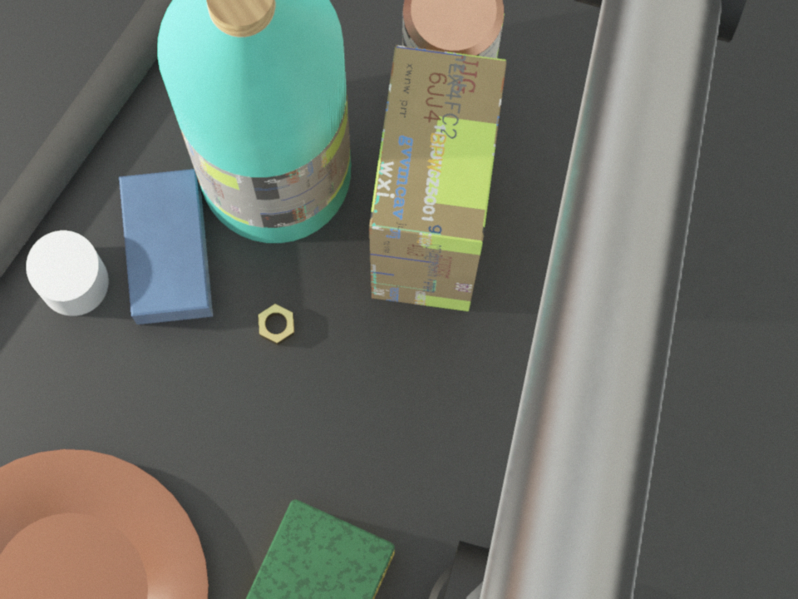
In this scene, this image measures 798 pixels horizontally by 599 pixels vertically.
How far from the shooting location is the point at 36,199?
4.021 feet

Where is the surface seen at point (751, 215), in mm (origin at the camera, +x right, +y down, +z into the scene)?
(203, -49, 1251)

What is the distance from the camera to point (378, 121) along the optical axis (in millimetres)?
1260

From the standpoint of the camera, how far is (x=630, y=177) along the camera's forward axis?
77.0cm

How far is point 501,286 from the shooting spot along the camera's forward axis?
124.2cm

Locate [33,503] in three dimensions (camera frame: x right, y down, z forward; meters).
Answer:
(-0.204, 0.114, 1.209)

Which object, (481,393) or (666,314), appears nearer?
(666,314)

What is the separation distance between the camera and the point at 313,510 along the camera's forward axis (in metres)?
1.179

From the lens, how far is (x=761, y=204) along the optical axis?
1.252m

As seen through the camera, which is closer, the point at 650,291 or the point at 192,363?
the point at 650,291

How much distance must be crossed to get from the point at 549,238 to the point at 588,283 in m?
0.510

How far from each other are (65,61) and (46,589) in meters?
0.306

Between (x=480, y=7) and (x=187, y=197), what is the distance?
0.681 feet

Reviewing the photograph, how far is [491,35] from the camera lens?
3.715 ft

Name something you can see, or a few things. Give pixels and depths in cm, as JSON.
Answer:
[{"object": "bottle", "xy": [261, 110], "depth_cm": 100.4}, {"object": "box", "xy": [434, 176], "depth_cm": 106.5}]

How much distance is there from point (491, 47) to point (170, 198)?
0.684 feet

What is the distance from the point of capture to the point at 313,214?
3.954 feet
